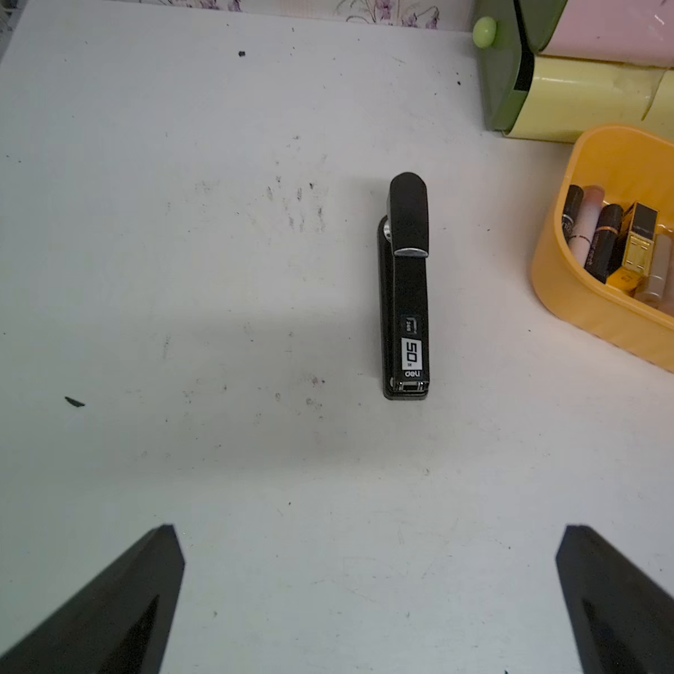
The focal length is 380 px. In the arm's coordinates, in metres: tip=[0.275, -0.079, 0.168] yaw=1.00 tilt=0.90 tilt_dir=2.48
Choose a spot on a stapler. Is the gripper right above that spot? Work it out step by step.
Stapler: at (406, 287)
Where the gripper would land: (353, 527)
Offset right in the picture ≈ 0.029 m
Offset up in the picture ≈ 0.138 m
Picture right, in the arm's axes = (cos(yaw), sin(yaw)) = (cos(1.00), sin(1.00)) = (0.540, 0.841)
Picture up, in the arm's axes = (-sin(yaw), cos(yaw)) = (-0.841, 0.540)
Move = offset right * picture right + offset up * picture up = 0.029 * (0.540, 0.841) + 0.138 * (-0.841, 0.540) = (-0.100, 0.099) m
New position = tip + move = (0.275, -0.079) + (-0.100, 0.099) = (0.175, 0.020) m
Distance to move = sqrt((-0.100)^2 + 0.099^2) = 0.141 m
Lined up (within 0.02 m)? 0.141 >= 0.02, so no
